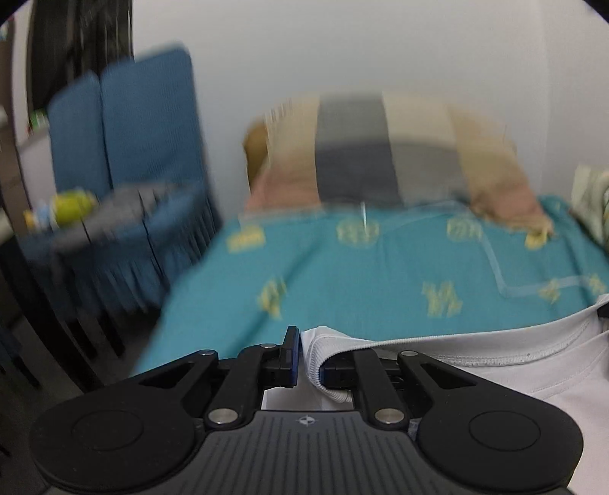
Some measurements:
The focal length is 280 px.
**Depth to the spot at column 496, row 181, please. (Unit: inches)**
About 18 inches.

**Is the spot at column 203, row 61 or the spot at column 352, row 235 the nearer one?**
The spot at column 352, row 235 is closer to the camera.

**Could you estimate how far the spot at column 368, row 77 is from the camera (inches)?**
Approximately 23 inches.

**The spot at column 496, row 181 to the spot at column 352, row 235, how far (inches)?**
Somewhere around 15 inches.

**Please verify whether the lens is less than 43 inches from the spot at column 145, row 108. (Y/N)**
Y

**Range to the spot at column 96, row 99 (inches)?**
It's about 26 inches away.

